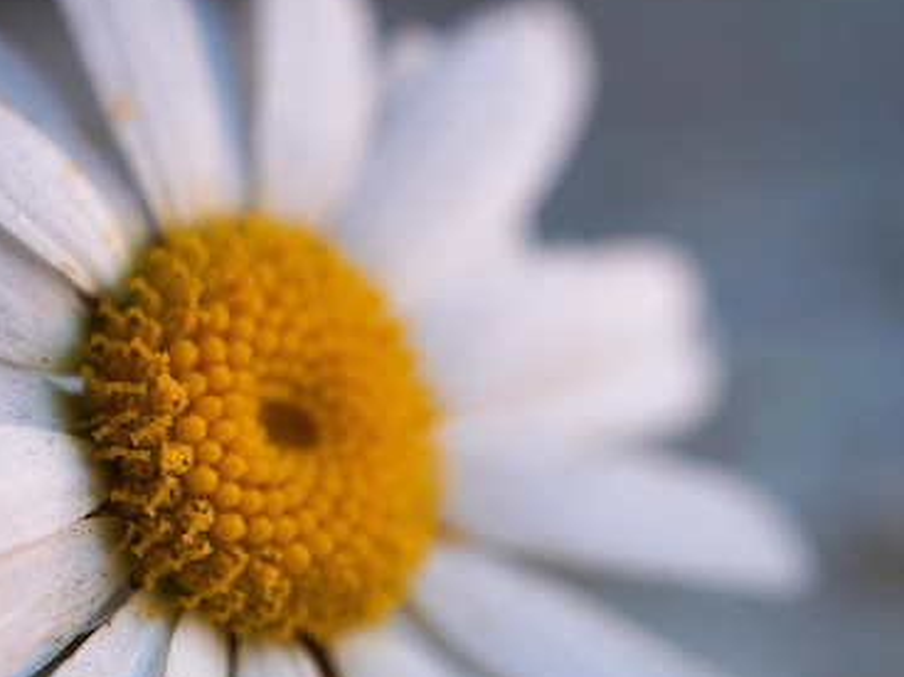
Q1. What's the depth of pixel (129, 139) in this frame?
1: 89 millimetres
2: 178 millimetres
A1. 1

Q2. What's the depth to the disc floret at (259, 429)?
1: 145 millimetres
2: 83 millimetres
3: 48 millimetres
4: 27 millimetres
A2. 2

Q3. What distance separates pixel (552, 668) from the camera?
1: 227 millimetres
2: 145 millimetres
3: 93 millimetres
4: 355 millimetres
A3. 3

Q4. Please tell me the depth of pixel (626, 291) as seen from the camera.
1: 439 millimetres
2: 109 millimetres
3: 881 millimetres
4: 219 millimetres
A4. 2

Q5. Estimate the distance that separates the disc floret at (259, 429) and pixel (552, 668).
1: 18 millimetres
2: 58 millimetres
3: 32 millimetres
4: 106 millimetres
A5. 1

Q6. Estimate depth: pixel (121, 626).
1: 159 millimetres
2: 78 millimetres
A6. 2

